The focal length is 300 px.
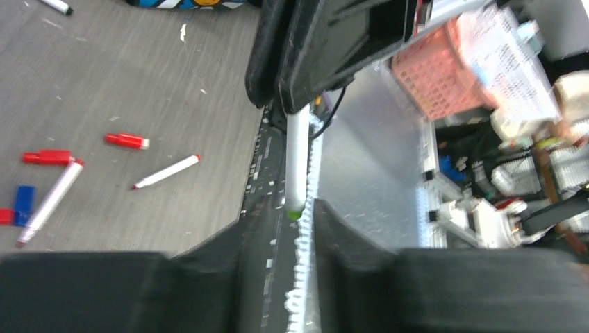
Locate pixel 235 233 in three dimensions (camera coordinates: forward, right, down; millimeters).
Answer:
(96, -19, 21)

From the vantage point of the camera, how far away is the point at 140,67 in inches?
14.28

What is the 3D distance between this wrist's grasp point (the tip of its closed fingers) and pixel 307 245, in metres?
0.321

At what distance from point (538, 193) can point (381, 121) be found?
10.414ft

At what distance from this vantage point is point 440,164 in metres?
3.051

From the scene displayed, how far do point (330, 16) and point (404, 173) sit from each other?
66.9 centimetres

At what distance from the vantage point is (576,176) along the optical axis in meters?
2.704

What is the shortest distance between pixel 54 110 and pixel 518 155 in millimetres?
4083

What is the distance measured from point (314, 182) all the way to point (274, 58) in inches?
15.93

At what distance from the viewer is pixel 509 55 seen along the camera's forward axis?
681mm

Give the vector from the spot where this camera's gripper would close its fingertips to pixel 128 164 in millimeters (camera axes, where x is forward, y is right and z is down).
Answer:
(172, -177, -22)

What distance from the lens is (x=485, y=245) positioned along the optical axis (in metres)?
0.853

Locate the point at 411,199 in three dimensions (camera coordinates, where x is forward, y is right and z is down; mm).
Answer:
(712, 279, 74)

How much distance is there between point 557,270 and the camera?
1.32 inches

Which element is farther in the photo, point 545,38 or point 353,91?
point 545,38

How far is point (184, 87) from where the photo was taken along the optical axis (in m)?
0.395

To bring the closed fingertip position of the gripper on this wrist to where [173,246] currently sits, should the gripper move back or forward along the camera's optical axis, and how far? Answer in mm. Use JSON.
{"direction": "forward", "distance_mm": 180}

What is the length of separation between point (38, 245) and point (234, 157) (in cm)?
22.6

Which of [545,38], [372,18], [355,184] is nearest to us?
[372,18]

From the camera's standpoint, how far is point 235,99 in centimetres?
44.6

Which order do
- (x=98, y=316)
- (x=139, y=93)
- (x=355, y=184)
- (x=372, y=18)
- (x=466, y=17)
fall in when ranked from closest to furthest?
(x=98, y=316), (x=372, y=18), (x=139, y=93), (x=355, y=184), (x=466, y=17)

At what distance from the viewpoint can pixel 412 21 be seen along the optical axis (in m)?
0.137

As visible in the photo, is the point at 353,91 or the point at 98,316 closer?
the point at 98,316

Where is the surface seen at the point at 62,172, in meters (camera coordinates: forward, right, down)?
(0.281, -0.219, 0.004)

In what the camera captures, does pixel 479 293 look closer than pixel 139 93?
Yes

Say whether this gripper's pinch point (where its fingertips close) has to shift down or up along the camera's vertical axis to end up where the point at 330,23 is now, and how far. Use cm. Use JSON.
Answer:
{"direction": "up", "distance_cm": 7.2}

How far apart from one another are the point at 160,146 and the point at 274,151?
0.170m
